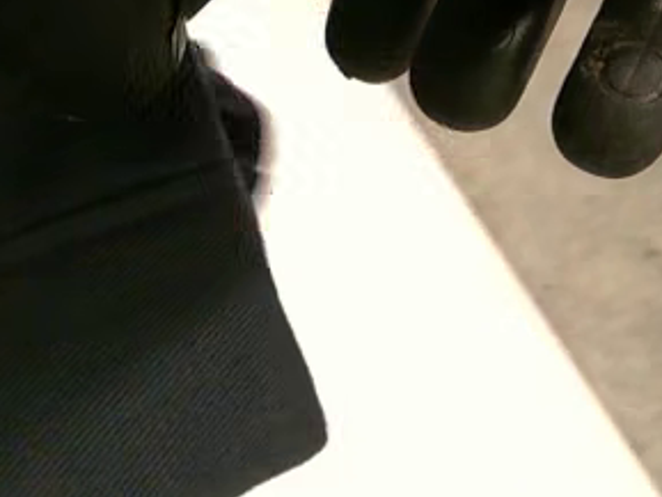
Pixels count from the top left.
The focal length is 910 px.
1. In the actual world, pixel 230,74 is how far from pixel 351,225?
13 cm
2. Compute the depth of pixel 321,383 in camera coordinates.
49 cm
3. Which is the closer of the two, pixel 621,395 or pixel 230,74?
pixel 230,74
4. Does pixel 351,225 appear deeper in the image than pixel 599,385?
no
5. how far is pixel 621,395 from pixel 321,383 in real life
36 cm
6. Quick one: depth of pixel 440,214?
71 cm
